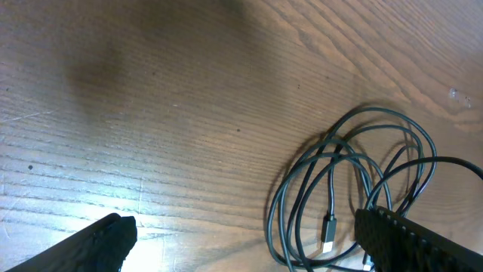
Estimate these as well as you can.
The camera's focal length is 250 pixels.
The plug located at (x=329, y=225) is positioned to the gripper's right.
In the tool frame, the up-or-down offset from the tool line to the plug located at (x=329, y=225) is 0.136 m down.
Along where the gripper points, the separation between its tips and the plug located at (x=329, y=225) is 0.129 m.
